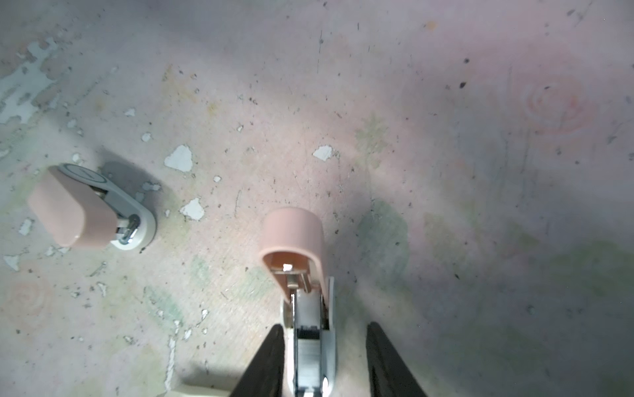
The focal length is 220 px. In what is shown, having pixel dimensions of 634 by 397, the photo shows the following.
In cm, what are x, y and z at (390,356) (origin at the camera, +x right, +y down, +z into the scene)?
(2.3, 4.8, 7.7)

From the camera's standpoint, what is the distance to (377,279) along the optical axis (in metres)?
0.14

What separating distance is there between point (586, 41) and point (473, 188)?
0.361 feet

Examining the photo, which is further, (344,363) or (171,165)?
(171,165)

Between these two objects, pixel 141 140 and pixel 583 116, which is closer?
pixel 583 116

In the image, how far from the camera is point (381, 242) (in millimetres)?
137

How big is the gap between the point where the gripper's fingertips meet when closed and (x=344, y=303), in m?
0.04

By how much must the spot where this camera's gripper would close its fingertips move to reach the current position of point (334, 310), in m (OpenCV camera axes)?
(0.008, 0.006, 0.037)

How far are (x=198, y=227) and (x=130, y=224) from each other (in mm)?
41

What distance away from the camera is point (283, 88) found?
15.3 centimetres

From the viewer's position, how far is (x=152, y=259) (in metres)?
0.15

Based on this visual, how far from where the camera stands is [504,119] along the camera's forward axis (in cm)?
13.7

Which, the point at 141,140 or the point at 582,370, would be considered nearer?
the point at 582,370

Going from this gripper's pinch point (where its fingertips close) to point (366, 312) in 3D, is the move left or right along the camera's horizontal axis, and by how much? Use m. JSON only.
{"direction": "right", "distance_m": 0.027}

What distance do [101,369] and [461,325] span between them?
229 millimetres

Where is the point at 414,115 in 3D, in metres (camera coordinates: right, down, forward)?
(0.059, -0.055, 0.143)

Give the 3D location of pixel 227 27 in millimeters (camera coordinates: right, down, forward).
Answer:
(-69, -123, 162)

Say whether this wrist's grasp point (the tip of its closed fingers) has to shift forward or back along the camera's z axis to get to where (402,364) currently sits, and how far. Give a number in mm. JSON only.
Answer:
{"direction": "back", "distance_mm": 19}

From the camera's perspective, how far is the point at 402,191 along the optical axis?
0.14m

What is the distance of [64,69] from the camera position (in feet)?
0.57

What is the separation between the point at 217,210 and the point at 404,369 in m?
0.13

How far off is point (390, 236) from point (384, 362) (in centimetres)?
7.3

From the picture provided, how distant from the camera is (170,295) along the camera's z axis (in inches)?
5.78

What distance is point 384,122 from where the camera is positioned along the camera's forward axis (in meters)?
0.14
